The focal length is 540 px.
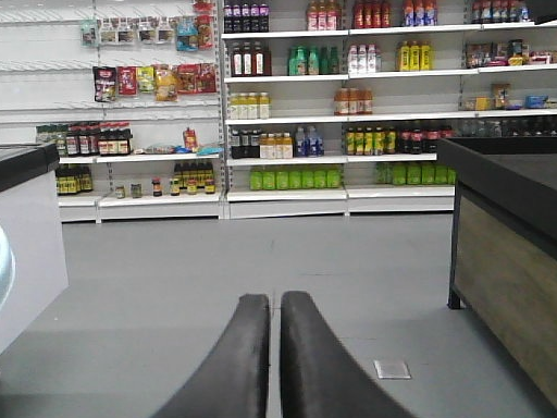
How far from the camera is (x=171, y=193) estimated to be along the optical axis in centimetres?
401.3

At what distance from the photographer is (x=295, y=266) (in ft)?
9.665

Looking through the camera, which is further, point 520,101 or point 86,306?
point 520,101

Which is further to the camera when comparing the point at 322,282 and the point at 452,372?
the point at 322,282

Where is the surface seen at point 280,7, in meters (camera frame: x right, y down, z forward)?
(0.010, -1.471, 3.902)

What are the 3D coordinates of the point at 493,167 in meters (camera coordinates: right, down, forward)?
(0.659, -0.129, 1.671)

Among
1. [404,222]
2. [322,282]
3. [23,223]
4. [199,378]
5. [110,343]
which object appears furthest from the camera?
[404,222]

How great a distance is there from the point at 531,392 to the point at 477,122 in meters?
2.611

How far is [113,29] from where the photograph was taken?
3.954 metres

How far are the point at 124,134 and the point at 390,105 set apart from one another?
1.992 m

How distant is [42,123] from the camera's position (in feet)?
13.557

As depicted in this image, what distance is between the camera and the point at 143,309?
96.66 inches

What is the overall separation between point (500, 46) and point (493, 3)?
32.5 centimetres

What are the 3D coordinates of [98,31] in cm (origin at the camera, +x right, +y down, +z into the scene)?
(-133.0, -131.6, 395.4)

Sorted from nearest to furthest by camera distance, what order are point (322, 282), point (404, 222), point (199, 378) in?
point (199, 378)
point (322, 282)
point (404, 222)

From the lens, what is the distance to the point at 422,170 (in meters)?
4.031

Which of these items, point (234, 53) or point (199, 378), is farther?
point (234, 53)

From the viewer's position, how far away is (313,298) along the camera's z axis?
2528 mm

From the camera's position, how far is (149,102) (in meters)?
4.070

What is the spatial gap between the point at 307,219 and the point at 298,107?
0.882 metres

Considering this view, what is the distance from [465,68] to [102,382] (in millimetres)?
3312

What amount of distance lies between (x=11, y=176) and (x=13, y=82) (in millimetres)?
2986

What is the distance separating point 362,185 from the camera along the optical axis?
4144 millimetres
